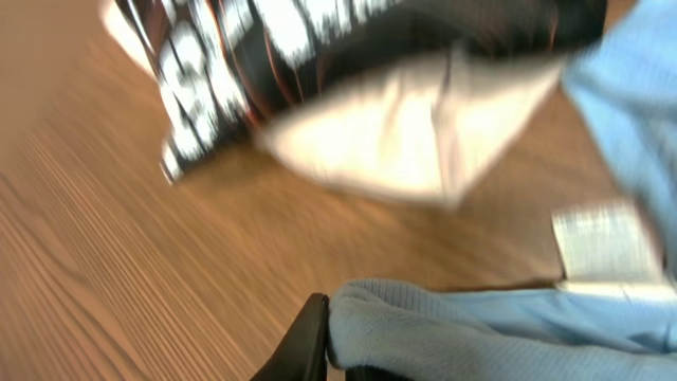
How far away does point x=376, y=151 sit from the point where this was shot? 13.8 centimetres
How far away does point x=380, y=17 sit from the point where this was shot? 11.0 centimetres
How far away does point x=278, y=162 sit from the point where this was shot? 20.0 centimetres
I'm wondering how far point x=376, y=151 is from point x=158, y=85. 21.7 centimetres
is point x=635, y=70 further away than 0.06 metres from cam Yes
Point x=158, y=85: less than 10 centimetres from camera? No
